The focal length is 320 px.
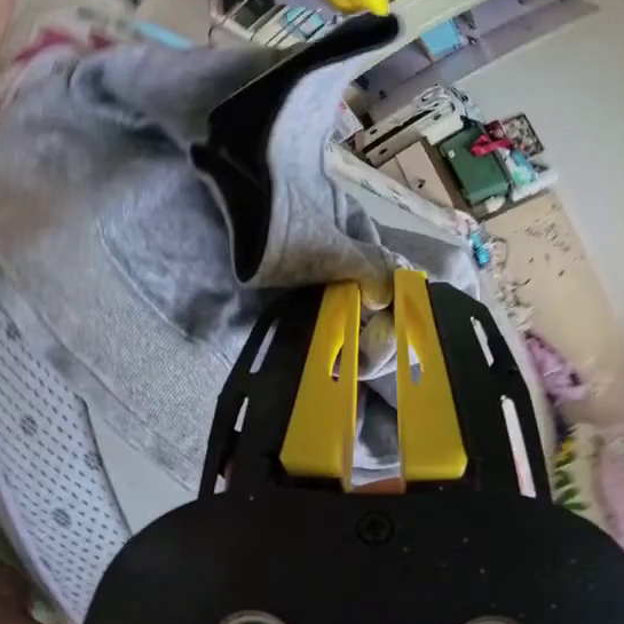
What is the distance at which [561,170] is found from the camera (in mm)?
2087

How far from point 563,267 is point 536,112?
4.925 feet

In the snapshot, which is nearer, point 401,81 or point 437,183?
point 437,183

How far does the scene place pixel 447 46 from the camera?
2.38 m

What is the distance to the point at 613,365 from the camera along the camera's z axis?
1.96 metres

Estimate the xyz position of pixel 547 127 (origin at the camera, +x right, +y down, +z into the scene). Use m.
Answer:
(2.091, -1.668, 2.082)

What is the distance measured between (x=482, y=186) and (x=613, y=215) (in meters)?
1.27

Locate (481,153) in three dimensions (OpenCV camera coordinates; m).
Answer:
(1.317, -1.256, 2.118)

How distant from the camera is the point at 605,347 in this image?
1998 mm

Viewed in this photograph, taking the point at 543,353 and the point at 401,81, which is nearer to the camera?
the point at 543,353

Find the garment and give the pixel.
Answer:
[116,214]

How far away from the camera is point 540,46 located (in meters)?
1.90

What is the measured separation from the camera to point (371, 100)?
310.5cm

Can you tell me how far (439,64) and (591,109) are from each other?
163.7cm

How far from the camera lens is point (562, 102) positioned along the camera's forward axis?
1.94 m

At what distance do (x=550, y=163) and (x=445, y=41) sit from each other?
164.9 cm

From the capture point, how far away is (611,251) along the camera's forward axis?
192.2cm
